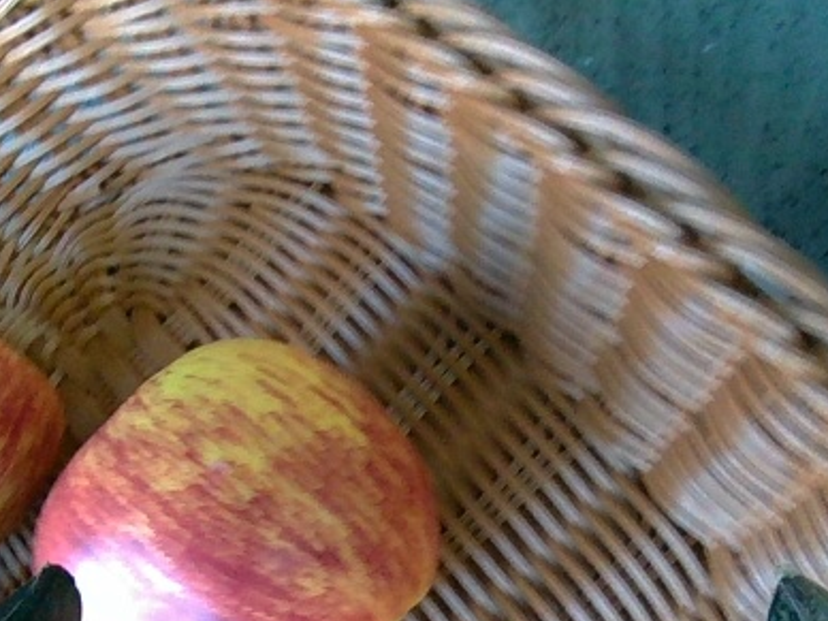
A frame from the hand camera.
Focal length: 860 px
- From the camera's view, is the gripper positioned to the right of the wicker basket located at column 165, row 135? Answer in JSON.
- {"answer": true}
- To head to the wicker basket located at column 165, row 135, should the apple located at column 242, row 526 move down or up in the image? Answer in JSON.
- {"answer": "up"}
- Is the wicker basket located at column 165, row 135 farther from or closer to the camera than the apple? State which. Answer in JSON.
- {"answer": "farther"}
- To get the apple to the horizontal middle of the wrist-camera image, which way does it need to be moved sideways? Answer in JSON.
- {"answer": "right"}
